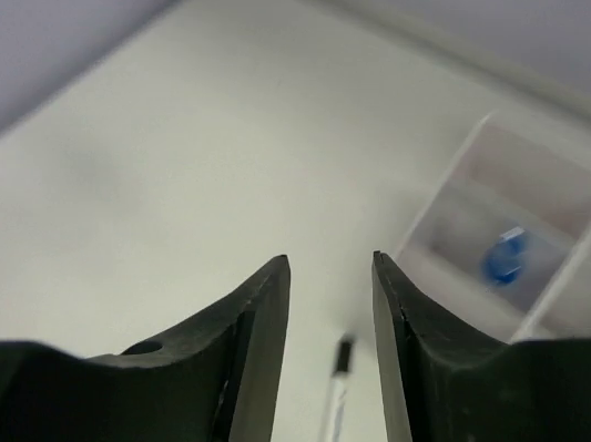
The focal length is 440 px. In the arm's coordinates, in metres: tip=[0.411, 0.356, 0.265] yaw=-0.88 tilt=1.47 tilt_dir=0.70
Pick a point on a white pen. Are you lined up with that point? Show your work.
White pen: pixel (333, 424)
Spot straight below the gripper: (364, 395)
Gap right in the picture ≈ -0.025 m
Gap up in the picture ≈ -0.019 m
Picture right, in the arm's axes = (cos(yaw), sin(yaw)) = (cos(-0.88), sin(-0.88)) = (0.637, -0.771)
Picture up, in the arm's axes = (-sin(yaw), cos(yaw)) = (0.771, 0.637)
Move = gap right · picture right + gap up · picture up = -0.025 · (0.637, -0.771) + (-0.019) · (0.771, 0.637) = (-0.031, 0.007) m
Target = tip + move = (0.411, 0.356) + (-0.031, 0.007) = (0.380, 0.363) m
Length of the move = √((-0.031)² + 0.007²) = 0.032 m
Lined up (within 0.02 m)? 0.032 ≥ 0.02, so no
